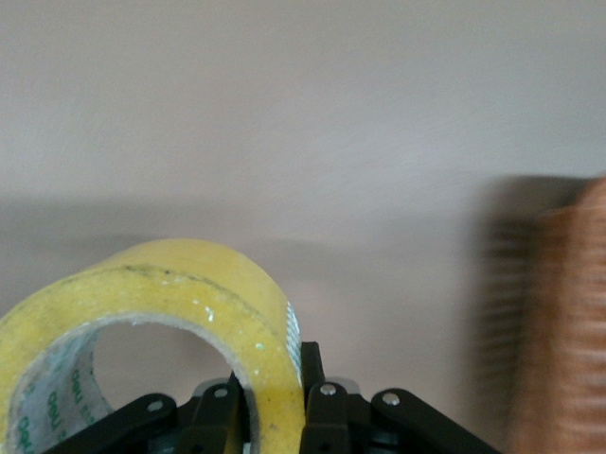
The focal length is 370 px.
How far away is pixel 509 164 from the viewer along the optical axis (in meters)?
0.260

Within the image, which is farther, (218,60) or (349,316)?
(349,316)

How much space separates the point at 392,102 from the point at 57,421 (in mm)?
242

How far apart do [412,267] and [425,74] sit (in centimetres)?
13.2

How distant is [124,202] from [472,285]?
24.2 cm

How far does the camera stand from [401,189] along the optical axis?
25.1 cm

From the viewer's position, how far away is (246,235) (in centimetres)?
23.8

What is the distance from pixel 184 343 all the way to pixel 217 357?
0.023 m

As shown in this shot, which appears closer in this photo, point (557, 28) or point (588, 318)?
point (588, 318)

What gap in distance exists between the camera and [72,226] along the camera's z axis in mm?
222

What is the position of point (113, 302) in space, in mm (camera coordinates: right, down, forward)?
(-55, 21, 105)

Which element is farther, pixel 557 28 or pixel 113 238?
pixel 557 28

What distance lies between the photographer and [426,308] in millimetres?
261

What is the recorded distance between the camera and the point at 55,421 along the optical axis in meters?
0.128

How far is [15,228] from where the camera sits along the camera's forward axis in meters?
0.217

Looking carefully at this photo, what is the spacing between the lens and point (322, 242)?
0.247 m

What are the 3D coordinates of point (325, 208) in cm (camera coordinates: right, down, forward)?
(1.3, -1.3, 24.5)
